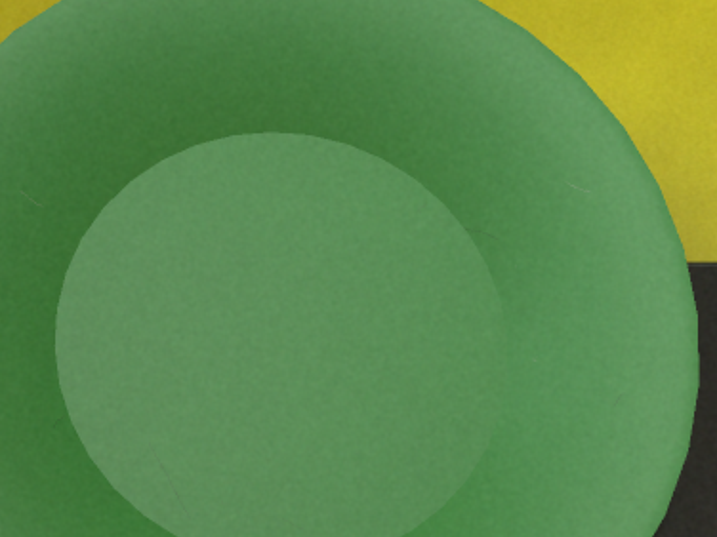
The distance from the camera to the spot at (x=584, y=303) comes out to 471 millimetres.
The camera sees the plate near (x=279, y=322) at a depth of 468 millimetres.
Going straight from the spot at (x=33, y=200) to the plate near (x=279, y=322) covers 50 millimetres.
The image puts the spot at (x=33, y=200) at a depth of 464 millimetres.
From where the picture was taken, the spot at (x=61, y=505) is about 445 millimetres away.
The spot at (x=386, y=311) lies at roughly 472 millimetres from the camera.
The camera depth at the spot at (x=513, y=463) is 463 millimetres.
